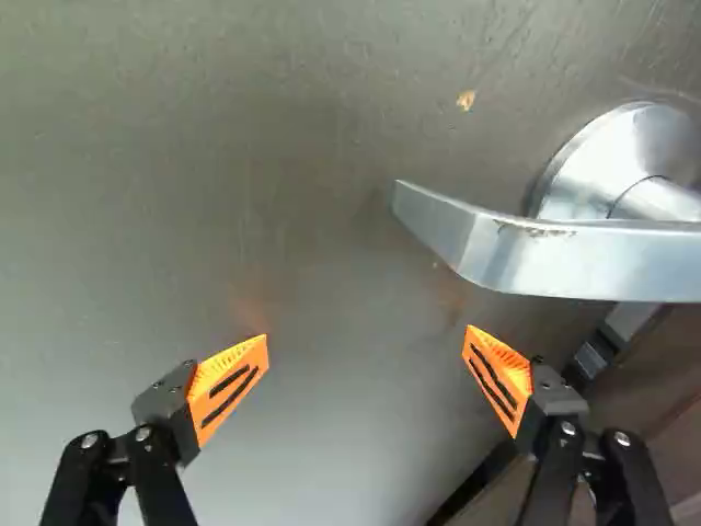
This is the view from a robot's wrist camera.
What distance separates the spot at pixel [611, 487] from the camera? (in mm)
Answer: 95 mm
The spot at pixel [115, 441] is how far from the spot at pixel [154, 420]? (in mm)
Answer: 18 mm
Estimate depth: the spot at pixel [115, 441]. (in mm)
Answer: 100 mm
